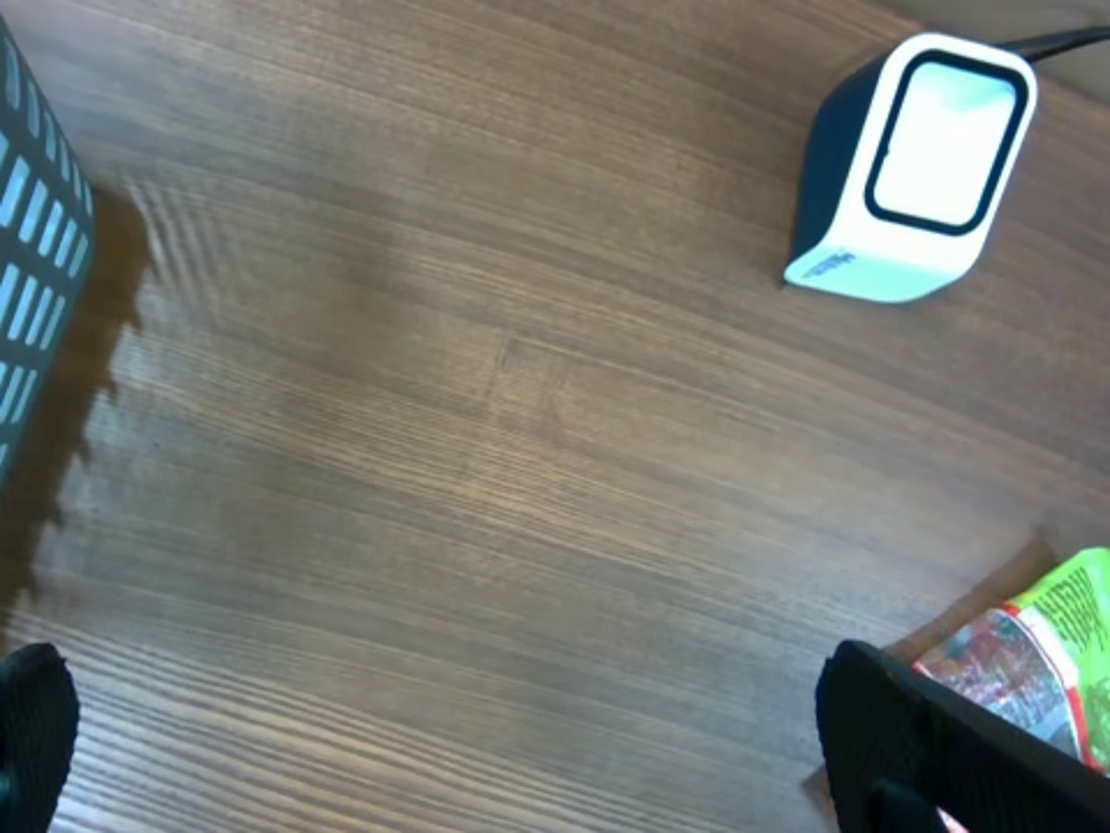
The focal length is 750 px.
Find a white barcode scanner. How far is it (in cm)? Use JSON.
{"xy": [923, 116], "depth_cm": 38.2}
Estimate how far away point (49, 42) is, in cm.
39.5
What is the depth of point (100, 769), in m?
0.381
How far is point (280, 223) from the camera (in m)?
0.408
